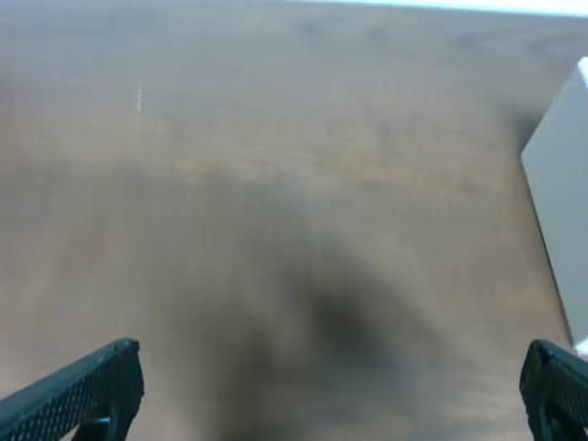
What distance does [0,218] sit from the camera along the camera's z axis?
32.0 centimetres

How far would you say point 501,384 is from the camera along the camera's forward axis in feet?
0.780

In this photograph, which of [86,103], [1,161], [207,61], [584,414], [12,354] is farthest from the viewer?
[207,61]

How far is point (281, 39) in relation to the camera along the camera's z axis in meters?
0.472

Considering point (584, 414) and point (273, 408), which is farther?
point (273, 408)

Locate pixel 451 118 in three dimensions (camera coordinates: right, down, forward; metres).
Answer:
(0.159, -0.103, 0.388)

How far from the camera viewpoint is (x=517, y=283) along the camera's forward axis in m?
0.279

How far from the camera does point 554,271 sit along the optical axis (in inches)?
11.15

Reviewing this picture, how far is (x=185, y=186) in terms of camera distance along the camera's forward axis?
0.338m

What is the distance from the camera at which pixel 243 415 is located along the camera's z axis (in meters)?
0.232

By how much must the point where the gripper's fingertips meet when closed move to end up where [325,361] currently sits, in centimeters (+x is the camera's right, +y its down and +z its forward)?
(1.3, 5.5, 15.4)

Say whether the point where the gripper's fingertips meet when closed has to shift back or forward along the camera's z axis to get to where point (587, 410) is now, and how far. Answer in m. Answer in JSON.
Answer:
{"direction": "back", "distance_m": 0.025}

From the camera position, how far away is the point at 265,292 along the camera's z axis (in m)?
0.279

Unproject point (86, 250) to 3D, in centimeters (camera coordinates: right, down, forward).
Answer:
(-15.0, 2.2, 30.2)

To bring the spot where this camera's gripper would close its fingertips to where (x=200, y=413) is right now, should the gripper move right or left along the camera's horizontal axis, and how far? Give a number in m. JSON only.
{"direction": "left", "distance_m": 0.061}

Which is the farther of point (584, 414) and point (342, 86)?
point (342, 86)

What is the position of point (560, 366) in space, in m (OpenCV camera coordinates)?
(0.057, 0.031, 0.080)

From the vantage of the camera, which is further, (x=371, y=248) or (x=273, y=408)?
(x=371, y=248)

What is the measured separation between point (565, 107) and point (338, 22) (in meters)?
0.305

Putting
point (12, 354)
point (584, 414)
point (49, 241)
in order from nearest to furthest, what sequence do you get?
point (584, 414), point (12, 354), point (49, 241)

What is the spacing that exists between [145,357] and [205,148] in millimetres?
186

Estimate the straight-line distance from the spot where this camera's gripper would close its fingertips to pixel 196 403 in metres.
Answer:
0.172

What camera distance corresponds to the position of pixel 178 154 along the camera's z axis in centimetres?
35.9

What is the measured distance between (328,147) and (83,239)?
0.695 feet

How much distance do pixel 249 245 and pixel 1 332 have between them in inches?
6.47

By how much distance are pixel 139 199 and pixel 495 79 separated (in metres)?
0.390

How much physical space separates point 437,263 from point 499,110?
0.209m
